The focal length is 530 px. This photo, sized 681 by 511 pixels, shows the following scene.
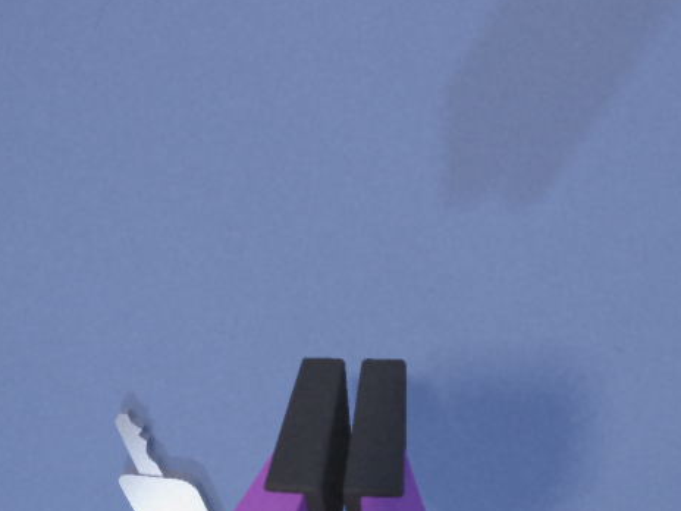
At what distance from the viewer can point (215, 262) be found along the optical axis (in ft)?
0.359

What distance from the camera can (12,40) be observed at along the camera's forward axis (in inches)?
3.74

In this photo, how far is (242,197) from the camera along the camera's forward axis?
103 mm

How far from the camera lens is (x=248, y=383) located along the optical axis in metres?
0.121

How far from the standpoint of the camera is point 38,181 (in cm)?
10.7

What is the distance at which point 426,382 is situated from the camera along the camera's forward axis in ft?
0.377

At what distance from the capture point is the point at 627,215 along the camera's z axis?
9.4cm

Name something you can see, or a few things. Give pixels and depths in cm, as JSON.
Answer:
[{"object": "key", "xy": [162, 488], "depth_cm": 13.7}]

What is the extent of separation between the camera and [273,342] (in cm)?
11.6

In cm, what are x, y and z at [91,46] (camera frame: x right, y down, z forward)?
(-5.2, -4.2, 9.4)

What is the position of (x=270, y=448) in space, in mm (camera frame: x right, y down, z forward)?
(-19, 49, 129)
